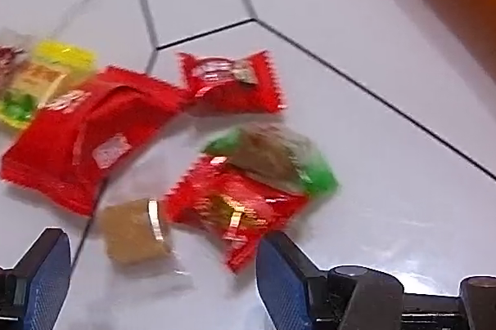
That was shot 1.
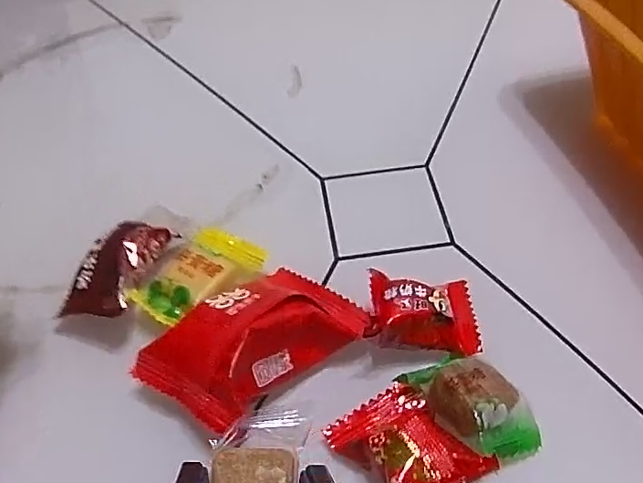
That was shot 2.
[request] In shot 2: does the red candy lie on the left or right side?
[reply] right
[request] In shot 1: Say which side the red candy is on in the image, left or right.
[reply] left
